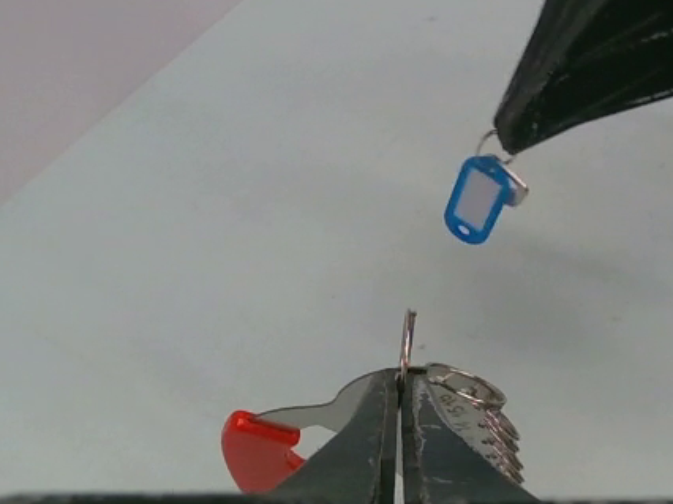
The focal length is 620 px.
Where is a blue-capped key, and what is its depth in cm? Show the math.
Pixel: (487, 185)
Edges: (448, 230), (506, 167)
Apparent span = √((506 - 448)² + (230 - 167)²) = 86 px
Real span ≈ 3.4 cm
Depth = focal length · real span / apparent span = 620 · 3.4 / 86 = 24.5 cm
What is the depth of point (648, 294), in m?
0.469
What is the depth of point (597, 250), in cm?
49.7
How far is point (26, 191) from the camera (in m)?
0.623
